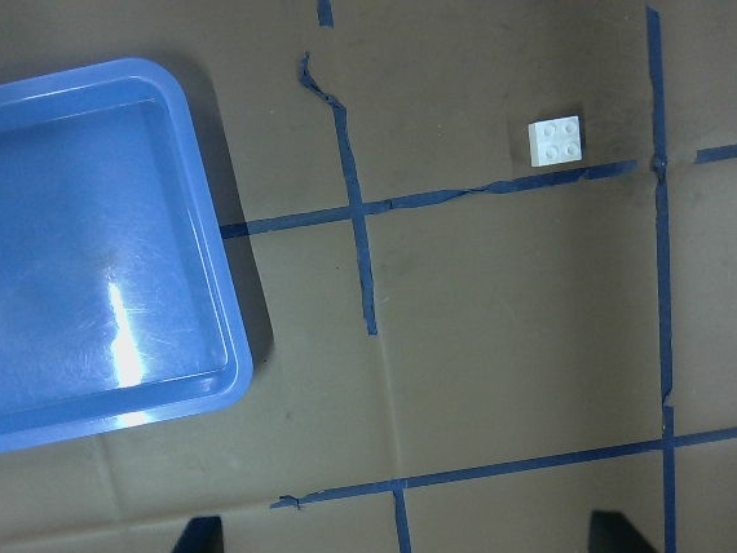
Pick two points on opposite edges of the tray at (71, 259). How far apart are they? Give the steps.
True span: about 26.6 cm
Opposite edges: (30, 78), (101, 432)
Apparent span = sqrt((101 - 30)^2 + (432 - 78)^2) = 361 px
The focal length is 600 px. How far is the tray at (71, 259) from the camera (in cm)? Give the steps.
Distance from the camera = focal length * true span / apparent span = 600 * 26.6 / 361 = 44.2 cm
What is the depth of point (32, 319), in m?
0.482
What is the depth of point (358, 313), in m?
0.485
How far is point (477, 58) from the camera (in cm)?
44.2
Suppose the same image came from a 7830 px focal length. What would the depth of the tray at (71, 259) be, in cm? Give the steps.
Distance from the camera = focal length * true span / apparent span = 7830 * 26.6 / 361 = 576.9 cm
